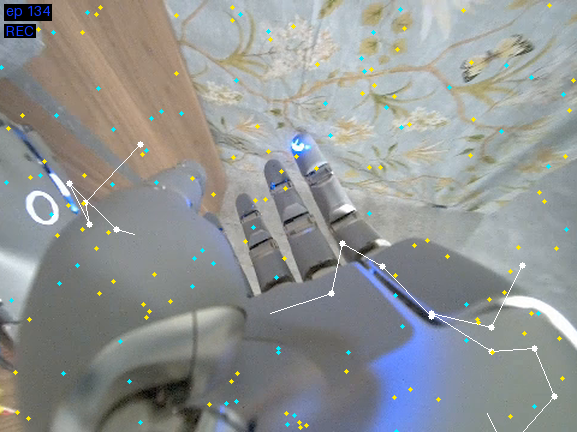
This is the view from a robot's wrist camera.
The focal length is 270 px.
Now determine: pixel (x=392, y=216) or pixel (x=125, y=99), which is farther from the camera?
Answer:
Pixel (x=392, y=216).
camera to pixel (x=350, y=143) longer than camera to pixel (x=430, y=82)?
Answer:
Yes.
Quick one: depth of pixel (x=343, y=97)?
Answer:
57.3 cm.
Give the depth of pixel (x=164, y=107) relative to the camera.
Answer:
47.1 cm.
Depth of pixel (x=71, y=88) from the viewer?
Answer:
27.4 cm.
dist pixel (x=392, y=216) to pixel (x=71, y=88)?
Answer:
92.9 cm.
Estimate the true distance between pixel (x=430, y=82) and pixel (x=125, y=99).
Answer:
50.9 cm.
